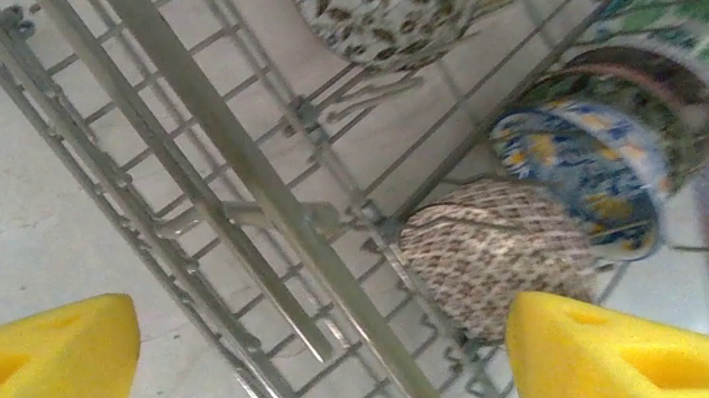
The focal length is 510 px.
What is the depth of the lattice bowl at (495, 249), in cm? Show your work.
Actual size ≈ 9.7 cm
Edge pixels: (427, 288), (573, 218)
Size in the image = √((573 - 427)² + (288 - 218)²) = 162 px
Distance = focal length × actual size / size in the image = 510 × 9.7 / 162 = 30.5 cm
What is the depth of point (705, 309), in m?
0.510
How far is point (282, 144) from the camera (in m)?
0.332
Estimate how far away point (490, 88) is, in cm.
42.0
